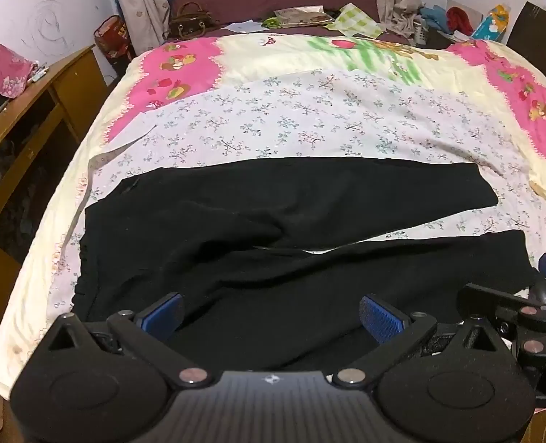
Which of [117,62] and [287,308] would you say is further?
[117,62]

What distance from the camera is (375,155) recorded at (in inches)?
18.85

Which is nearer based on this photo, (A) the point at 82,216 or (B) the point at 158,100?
(A) the point at 82,216

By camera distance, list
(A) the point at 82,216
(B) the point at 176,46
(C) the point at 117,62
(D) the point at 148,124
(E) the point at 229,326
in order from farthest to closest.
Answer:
(C) the point at 117,62 → (B) the point at 176,46 → (D) the point at 148,124 → (A) the point at 82,216 → (E) the point at 229,326

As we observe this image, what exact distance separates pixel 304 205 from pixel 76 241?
0.400 metres

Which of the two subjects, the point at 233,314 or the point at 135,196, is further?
the point at 135,196

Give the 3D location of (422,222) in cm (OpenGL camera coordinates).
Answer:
(24.4, 0.1, -39.0)

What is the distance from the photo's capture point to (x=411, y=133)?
52.0 cm

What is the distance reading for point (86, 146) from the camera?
59.2cm

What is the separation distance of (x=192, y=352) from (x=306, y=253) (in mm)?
204

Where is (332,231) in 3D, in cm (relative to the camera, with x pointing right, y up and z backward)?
(8.7, -1.5, -38.6)

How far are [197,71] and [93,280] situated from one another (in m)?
0.664

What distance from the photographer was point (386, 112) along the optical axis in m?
0.561

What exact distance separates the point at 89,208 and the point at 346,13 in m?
1.849

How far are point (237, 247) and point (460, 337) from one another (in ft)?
1.092

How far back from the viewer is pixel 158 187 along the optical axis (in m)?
0.449

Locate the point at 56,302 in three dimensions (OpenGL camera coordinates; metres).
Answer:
(-0.335, -0.122, -0.300)

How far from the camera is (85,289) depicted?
1.085ft

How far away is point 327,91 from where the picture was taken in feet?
1.974

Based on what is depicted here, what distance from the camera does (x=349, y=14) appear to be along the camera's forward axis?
4.400 ft

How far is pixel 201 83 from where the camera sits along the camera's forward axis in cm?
67.6

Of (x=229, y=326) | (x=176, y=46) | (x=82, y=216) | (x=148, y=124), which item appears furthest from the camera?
(x=176, y=46)

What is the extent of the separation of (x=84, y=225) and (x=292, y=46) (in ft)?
2.527
